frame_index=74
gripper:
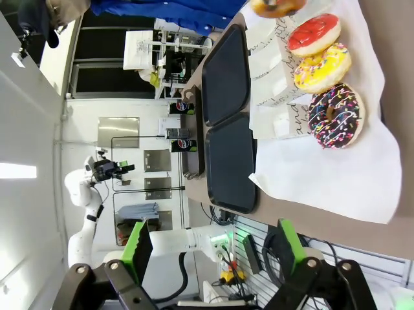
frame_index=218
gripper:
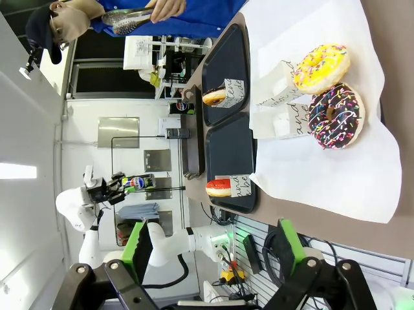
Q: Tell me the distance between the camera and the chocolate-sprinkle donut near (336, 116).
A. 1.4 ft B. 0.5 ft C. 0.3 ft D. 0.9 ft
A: D
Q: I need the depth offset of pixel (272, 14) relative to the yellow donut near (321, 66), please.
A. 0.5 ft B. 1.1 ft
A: A
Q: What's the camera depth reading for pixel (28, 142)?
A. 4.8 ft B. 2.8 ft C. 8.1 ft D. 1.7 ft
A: C
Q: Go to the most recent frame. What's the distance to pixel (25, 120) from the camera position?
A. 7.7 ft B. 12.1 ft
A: A
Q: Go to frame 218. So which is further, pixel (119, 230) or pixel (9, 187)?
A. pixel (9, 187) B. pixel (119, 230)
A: B
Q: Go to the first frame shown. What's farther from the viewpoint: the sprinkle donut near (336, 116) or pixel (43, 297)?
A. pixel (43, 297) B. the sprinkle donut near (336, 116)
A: A
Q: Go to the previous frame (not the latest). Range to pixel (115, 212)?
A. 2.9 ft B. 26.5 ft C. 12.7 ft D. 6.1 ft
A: C
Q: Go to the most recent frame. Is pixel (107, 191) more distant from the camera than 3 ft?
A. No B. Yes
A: A
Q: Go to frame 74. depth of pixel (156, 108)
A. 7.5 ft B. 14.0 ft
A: B
